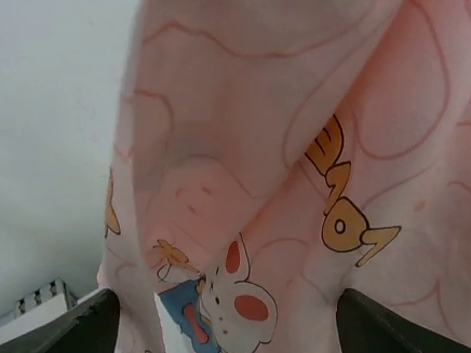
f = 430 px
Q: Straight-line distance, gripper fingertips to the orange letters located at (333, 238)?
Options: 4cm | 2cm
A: 4cm
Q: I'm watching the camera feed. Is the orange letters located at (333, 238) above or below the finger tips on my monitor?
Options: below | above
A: above
